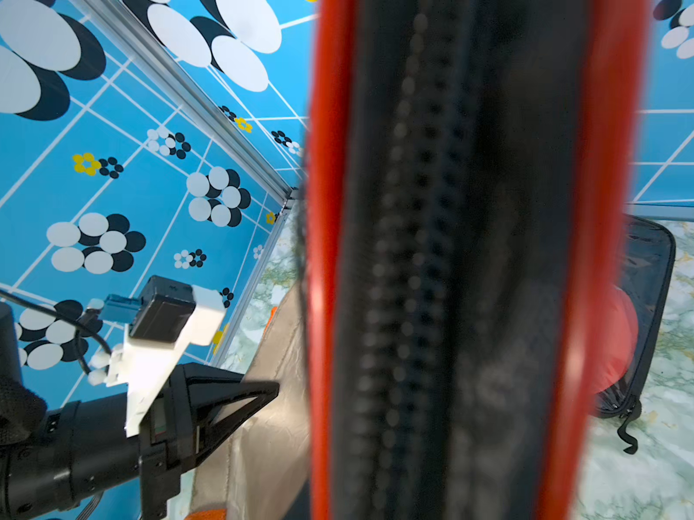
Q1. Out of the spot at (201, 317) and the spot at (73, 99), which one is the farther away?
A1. That's the spot at (73, 99).

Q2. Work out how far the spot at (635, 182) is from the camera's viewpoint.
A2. I'd say 40.4cm.

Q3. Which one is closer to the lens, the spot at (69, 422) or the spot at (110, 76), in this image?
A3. The spot at (69, 422).

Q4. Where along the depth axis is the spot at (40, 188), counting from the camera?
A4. Looks like 47.3cm.

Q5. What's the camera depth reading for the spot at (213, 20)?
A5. About 44.6cm from the camera.

